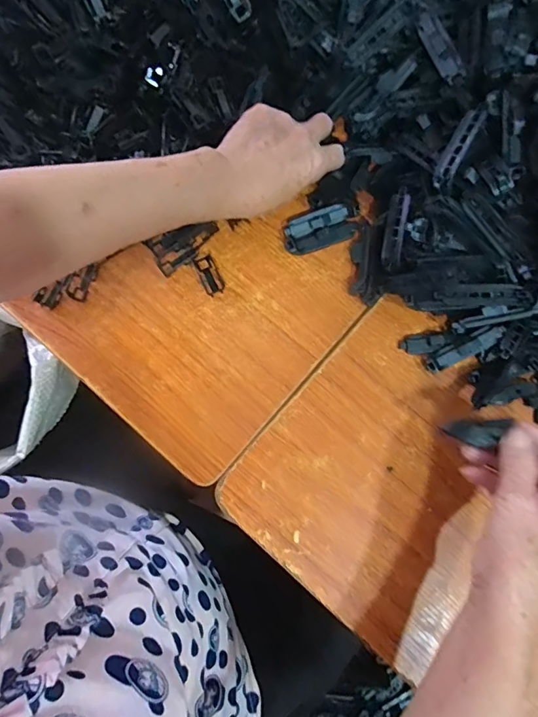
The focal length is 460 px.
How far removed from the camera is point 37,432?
0.459 metres

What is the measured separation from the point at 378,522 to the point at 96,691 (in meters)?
0.247

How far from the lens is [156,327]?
0.431 m

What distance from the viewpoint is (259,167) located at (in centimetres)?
36.4

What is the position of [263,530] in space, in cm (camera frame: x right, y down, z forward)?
(-0.5, 15.0, 39.7)

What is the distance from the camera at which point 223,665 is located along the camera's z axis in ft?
1.366

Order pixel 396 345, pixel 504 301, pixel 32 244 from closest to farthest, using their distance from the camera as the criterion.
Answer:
pixel 32 244
pixel 504 301
pixel 396 345

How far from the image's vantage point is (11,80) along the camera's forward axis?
1.290ft

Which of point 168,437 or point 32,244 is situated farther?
point 168,437

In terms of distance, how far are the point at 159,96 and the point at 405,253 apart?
26.7 centimetres

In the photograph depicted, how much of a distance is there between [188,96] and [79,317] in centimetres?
22.8

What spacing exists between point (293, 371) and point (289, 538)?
147 millimetres

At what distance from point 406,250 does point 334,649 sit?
424mm

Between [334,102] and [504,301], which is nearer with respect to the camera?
[504,301]

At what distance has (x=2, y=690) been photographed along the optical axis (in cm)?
21.5

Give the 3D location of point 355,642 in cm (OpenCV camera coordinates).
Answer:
(9.4, 31.0, 49.7)

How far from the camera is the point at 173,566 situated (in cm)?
41.5

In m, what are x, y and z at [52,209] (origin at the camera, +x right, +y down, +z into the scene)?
(-0.130, -0.089, 0.274)

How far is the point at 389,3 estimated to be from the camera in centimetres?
40.1

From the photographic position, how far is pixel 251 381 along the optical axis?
0.425m

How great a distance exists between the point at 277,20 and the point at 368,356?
31.6 centimetres

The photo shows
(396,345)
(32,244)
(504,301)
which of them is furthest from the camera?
(396,345)
